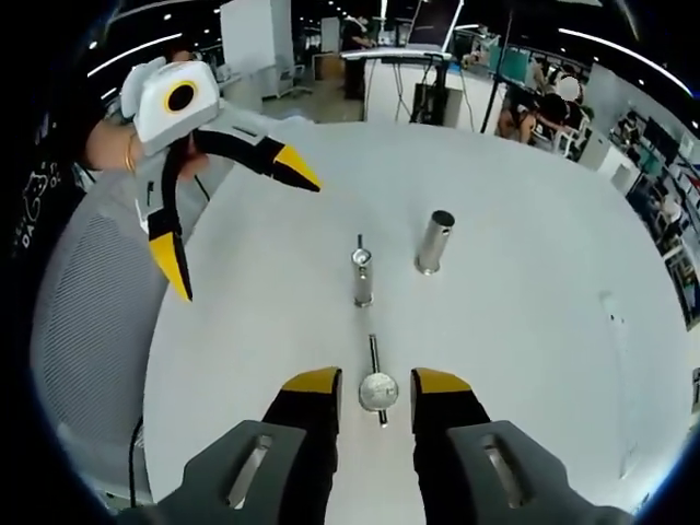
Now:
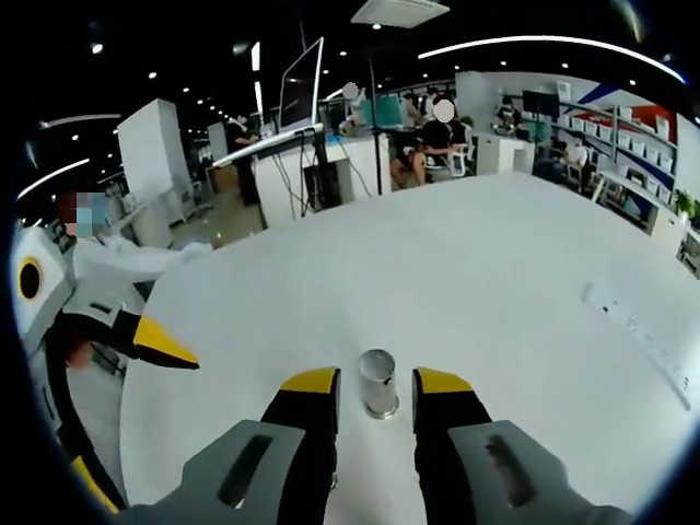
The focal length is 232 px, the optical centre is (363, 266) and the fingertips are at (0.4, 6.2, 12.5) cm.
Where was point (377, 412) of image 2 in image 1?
[423, 267]
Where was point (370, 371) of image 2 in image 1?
[434, 222]
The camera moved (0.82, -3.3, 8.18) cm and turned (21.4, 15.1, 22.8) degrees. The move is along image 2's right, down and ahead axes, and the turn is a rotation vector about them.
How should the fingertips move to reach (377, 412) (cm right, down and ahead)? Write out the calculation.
In image 1: (423, 267)
Lens distortion: too large to triangulate
Estimated depth: about 13.5 cm
Right of the camera: about 1.0 cm
Down from the camera: about 9.9 cm
Offset = (right, down, depth) - fingertips = (1.0, 9.9, 13.5) - (0.4, 6.2, 12.5) = (0.6, 3.7, 1.0) cm
Between the fingers? no
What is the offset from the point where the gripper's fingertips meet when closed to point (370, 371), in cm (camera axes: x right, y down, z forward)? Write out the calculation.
In image 1: (434, 222)
Lens distortion: too large to triangulate
Estimated depth: about 10.5 cm
Right of the camera: about 0.3 cm
Down from the camera: about 5.1 cm
Offset = (right, down, depth) - fingertips = (0.3, 5.1, 10.5) - (0.4, 6.2, 12.5) = (-0.1, -1.1, -2.0) cm
Between the fingers? maybe
